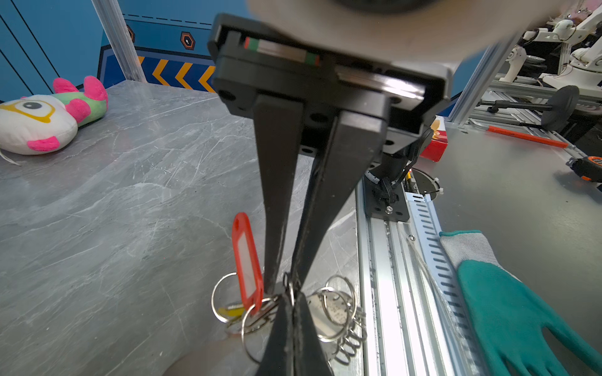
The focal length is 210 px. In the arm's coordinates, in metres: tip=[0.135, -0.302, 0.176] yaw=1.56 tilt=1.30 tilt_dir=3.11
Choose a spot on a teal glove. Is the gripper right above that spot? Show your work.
Teal glove: pixel (511, 315)
Spot straight below the gripper: (281, 375)
Error right in the image ≈ 0.261 m
Error up in the image ≈ 0.046 m
Image right, in the arm's axes = (cos(yaw), sin(yaw)) = (cos(1.56), sin(1.56)) = (0.011, 1.000)
Image up, in the arm's axes = (-sin(yaw), cos(yaw)) = (-1.000, 0.011)
Move = error right × image right + error up × image up = 0.261 × (0.011, 1.000) + 0.046 × (-1.000, 0.011) = (-0.043, 0.262) m
Target = tip + move = (0.135, -0.302) + (-0.043, 0.262) = (0.092, -0.040) m
Length of the move = √((-0.043)² + 0.262²) = 0.266 m
Lined up (within 0.02 m)? 0.266 ≥ 0.02, so no
